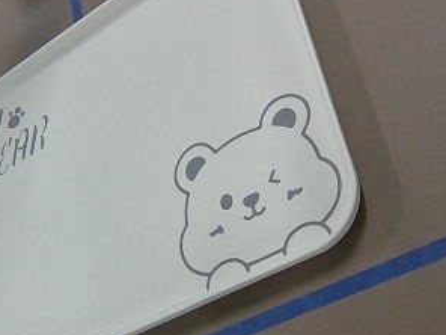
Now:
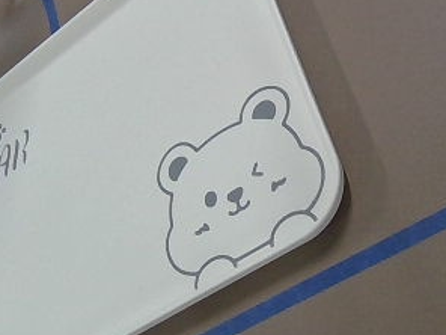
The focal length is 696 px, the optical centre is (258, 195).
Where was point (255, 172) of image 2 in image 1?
[272, 179]
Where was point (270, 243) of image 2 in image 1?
[283, 251]
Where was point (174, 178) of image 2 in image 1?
[191, 178]
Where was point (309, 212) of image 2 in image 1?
[324, 223]
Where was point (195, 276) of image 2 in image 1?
[207, 277]
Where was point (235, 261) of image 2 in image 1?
[248, 266]
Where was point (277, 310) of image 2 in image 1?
[287, 317]
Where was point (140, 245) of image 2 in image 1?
[154, 241]
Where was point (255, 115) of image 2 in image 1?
[275, 122]
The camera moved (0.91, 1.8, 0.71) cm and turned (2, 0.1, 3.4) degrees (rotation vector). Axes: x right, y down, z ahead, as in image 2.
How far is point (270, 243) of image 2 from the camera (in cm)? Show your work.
In image 1: (283, 251)
Lens distortion: small
Without the rotation = (283, 251) rotated by (-2, -0.1, -3.4) degrees = (286, 274)
Shift in y = 274 − 243 = 31 px
Pixels from centre = 274 − 195 = 79 px
Depth = (focal length × move down − pixels from centre × move ahead) ÷ shift = (696 × 1.8 − 79 × 0.71) ÷ 31 = (1252.8 − 56.09) ÷ 31 = 1196.71 ÷ 31 = 38.6 cm
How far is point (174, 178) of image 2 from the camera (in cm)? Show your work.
In image 1: (191, 178)
Lens distortion: small
Without the rotation = (191, 178) rotated by (-2, -0.1, -3.4) degrees = (190, 206)
Shift in y = 206 − 178 = 28 px
Pixels from centre = 206 − 195 = 11 px
Depth = (focal length × move down − pixels from centre × move ahead) ÷ shift = (696 × 1.8 − 11 × 0.71) ÷ 28 = (1252.8 − 7.81) ÷ 28 = 1244.99 ÷ 28 = 44.5 cm
